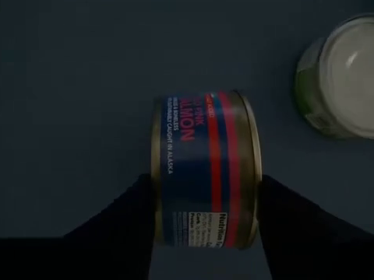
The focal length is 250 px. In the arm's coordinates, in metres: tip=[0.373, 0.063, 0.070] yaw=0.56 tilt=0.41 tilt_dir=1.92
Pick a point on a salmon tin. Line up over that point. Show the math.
Salmon tin: at (203, 167)
Spot straight below the gripper: (202, 184)
Offset right in the image ~ -0.003 m
Offset up in the image ~ 0.008 m
Image right, in the arm's axes = (cos(yaw), sin(yaw)) = (cos(0.56), sin(0.56)) = (0.847, 0.531)
Image up, in the arm's axes = (-sin(yaw), cos(yaw)) = (-0.531, 0.847)
Move = offset right * image right + offset up * image up = -0.003 * (0.847, 0.531) + 0.008 * (-0.531, 0.847) = (-0.007, 0.005) m
Goal = tip + move = (0.373, 0.063) + (-0.007, 0.005) = (0.366, 0.068) m
Distance to move = sqrt((-0.007)**2 + 0.005**2) = 0.009 m
Already lined up (within 0.02 m)? 0.009 < 0.02, so yes
